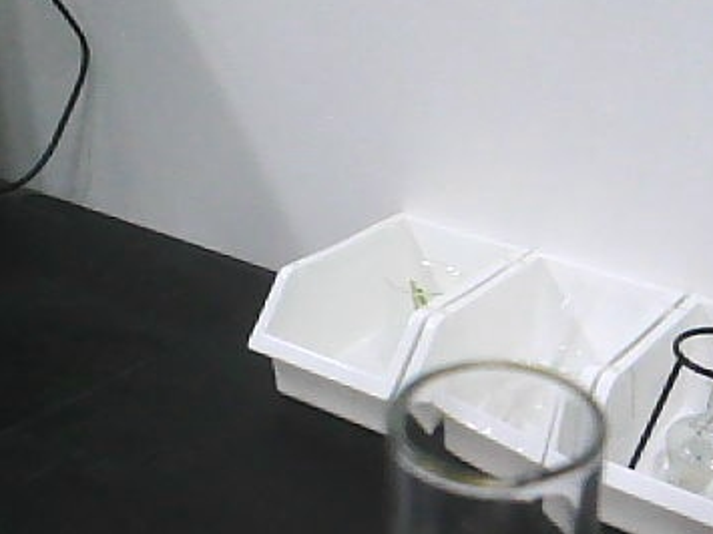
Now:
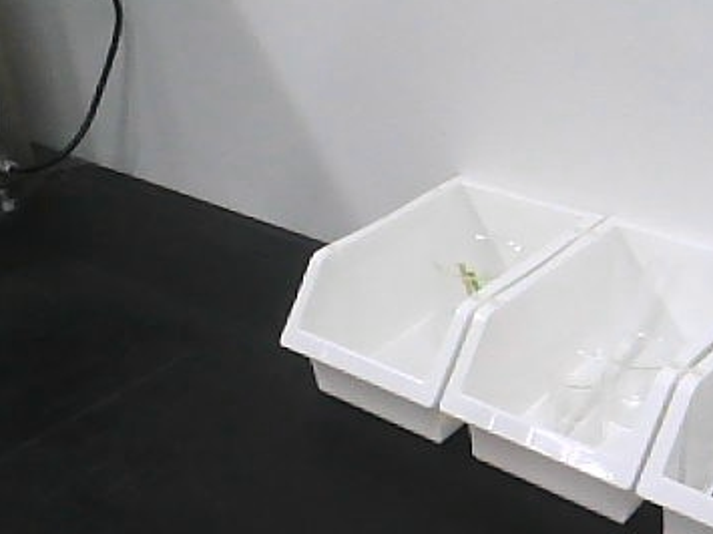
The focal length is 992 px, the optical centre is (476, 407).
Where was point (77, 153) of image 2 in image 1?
[31, 184]
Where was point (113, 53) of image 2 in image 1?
[78, 90]
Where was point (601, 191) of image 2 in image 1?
[528, 228]
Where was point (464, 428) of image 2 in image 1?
[410, 420]
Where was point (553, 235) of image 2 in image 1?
[485, 264]
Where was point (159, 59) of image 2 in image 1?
[121, 99]
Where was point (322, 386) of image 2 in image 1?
[280, 387]
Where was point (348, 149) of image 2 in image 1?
[299, 186]
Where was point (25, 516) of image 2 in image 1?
[15, 490]
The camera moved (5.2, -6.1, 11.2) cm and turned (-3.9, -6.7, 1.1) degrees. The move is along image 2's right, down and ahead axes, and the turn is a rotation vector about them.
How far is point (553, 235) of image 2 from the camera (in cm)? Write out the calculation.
Match in image 1: (485, 264)
Lens distortion: small
Corrected for the turn = (485, 264) rotated by (3.9, 6.7, -1.1) degrees = (599, 192)
Disparity in x = 599 - 553 = 46 px
Pixels from centre = 599 - 476 = 123 px
Depth = (focal length × move right - pixels from centre × move ahead) / disparity = (992 × 5.2 - 123 × 11.2) / 46 = (5158.4 - 1377.6) / 46 = 3780.8 / 46 = 82.2 cm
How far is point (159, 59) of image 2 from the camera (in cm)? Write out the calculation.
Match in image 1: (121, 99)
Lens distortion: small
Corrected for the turn = (121, 99) rotated by (3.9, 6.7, -1.1) degrees = (234, 41)
Disparity in x = 234 - 159 = 75 px
Pixels from centre = 234 - 476 = -242 px
Depth = (focal length × move right - pixels from centre × move ahead) / disparity = (992 × 5.2 - (-242) × 11.2) / 75 = (5158.4 - (-2710.4)) / 75 = 7868.8 / 75 = 104.9 cm
